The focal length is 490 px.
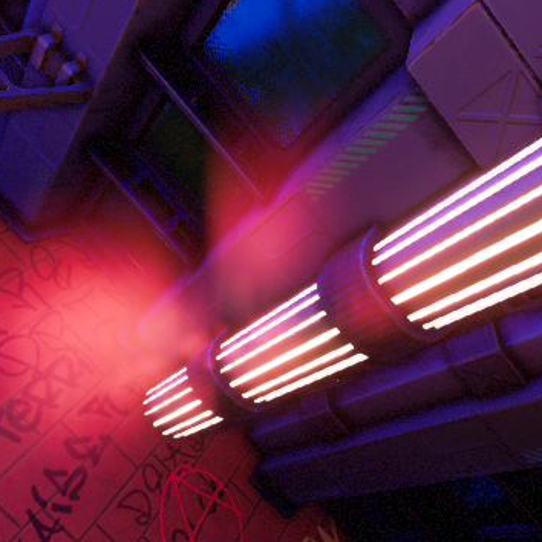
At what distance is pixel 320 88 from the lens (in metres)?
4.19

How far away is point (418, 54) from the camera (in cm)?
301

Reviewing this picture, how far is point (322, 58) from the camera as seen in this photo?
13.4ft

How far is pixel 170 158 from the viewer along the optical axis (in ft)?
16.8

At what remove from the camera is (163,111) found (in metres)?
4.91

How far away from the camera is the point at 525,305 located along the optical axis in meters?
3.52

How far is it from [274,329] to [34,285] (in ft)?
10.1

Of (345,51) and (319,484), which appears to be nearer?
(345,51)

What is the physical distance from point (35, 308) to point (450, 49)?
14.8ft

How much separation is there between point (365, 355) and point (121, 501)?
122 inches

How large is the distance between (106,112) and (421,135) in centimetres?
278

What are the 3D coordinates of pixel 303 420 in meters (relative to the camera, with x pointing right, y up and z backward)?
(0.36, -1.70, -5.39)

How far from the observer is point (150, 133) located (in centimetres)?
510

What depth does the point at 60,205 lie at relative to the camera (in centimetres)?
553

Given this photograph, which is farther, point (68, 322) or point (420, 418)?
point (68, 322)

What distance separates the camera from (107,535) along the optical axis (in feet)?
14.9

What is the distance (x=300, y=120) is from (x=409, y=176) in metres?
1.29

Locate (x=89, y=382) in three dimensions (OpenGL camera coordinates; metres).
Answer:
(-2.06, -1.26, -5.22)

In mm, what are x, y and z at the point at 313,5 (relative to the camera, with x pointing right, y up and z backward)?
(267, 1864, -3948)

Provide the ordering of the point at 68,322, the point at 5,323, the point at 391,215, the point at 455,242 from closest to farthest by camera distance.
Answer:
the point at 455,242, the point at 391,215, the point at 5,323, the point at 68,322

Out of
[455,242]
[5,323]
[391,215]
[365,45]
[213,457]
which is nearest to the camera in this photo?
[455,242]

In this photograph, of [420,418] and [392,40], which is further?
[420,418]

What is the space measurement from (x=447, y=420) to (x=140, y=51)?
3945mm
